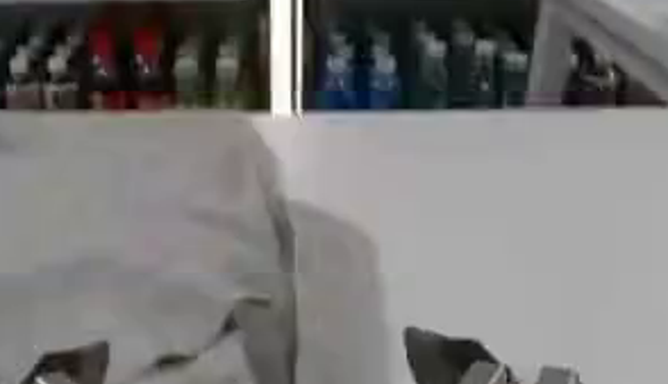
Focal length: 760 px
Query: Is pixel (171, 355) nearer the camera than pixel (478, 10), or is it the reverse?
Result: Pixel (171, 355).
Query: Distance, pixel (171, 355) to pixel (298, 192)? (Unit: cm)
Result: approx 14.3 centimeters
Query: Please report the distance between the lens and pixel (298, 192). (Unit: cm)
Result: 41.0 centimeters or so.
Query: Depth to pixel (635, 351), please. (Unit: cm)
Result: That's 30.8 centimeters.
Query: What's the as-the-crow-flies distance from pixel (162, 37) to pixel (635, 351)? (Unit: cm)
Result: Roughly 113.0 centimeters.
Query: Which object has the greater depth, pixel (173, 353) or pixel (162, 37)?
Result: Pixel (162, 37) is deeper.
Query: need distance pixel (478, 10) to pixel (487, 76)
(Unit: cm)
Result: It's about 19.6 centimeters.
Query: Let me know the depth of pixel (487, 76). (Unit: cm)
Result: About 127.7 centimeters.
